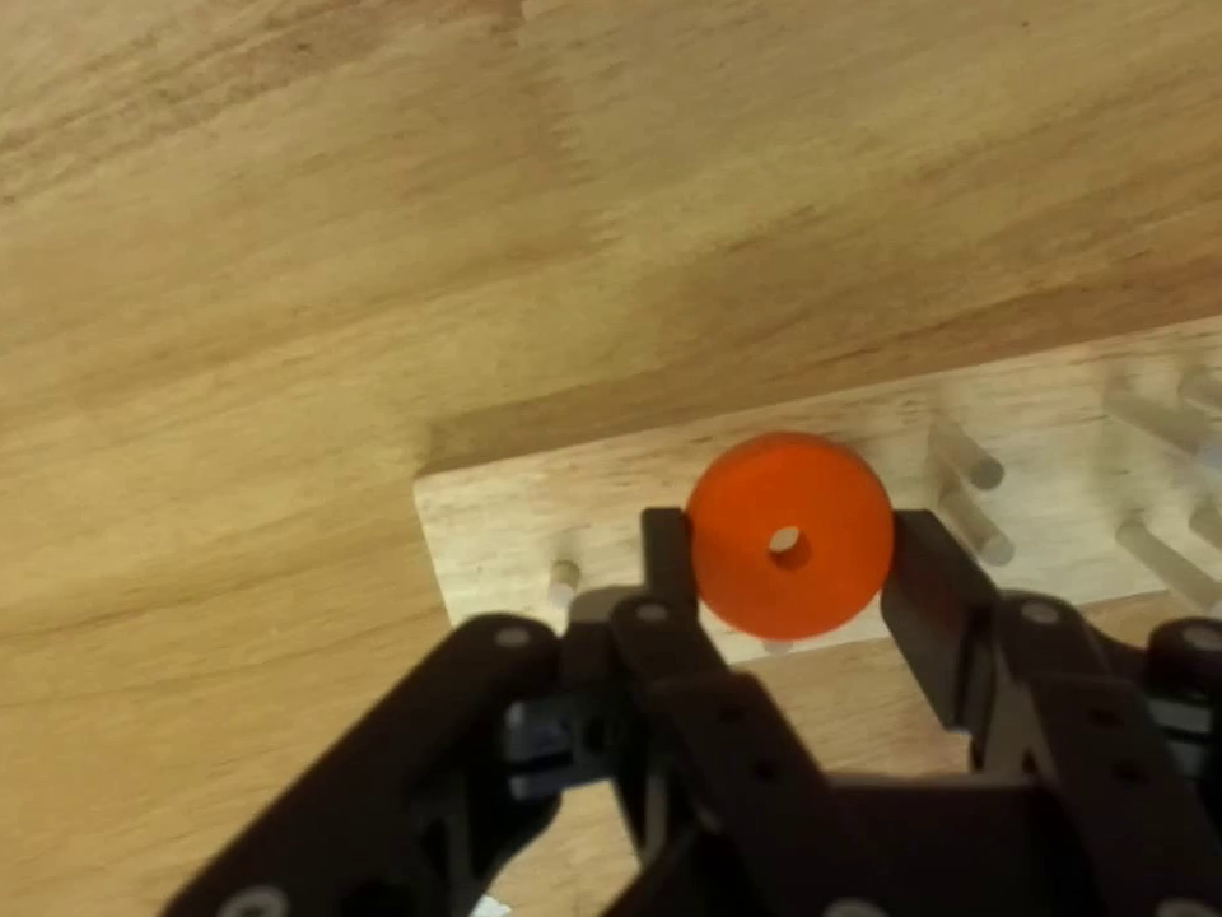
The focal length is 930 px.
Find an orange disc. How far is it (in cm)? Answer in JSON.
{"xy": [786, 581], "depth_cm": 16.7}
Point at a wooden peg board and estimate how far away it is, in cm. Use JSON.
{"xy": [542, 507], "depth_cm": 19.5}
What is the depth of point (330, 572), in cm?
21.3
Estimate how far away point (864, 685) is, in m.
0.21
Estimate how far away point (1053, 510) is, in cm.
19.5
